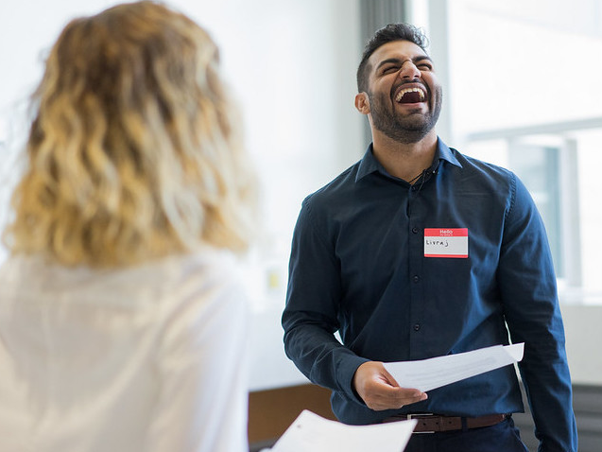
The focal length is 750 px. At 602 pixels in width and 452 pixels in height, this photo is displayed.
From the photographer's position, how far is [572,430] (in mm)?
1768

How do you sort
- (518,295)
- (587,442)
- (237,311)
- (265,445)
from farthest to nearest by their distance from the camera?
(265,445)
(587,442)
(518,295)
(237,311)

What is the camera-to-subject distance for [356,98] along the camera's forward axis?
2065 mm

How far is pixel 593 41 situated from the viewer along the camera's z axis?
4.08 meters

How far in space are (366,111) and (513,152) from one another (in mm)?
2618

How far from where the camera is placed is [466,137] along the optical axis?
4.54 meters

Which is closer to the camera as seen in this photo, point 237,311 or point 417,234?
point 237,311

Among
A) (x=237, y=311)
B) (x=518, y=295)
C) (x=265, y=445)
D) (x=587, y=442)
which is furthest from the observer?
(x=265, y=445)

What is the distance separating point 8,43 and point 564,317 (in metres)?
2.88

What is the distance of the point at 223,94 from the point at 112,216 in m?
0.23

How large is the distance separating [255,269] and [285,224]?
36cm

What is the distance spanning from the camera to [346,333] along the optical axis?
1.90m

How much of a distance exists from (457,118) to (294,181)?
106cm

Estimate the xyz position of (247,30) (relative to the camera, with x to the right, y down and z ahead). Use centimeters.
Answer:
(-32, -116, 445)

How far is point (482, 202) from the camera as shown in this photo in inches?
72.2

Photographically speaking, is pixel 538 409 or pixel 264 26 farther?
pixel 264 26

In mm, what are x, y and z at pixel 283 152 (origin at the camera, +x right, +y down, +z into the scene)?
(-110, -448, 4565)

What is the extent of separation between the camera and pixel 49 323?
0.91 m

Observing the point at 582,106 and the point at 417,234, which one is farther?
the point at 582,106

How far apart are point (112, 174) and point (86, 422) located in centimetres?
30

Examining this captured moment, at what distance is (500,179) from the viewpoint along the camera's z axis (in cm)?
185

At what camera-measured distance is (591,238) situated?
13.4 ft

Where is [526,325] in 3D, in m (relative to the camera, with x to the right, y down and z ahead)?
(0.54, 0.24, 1.78)
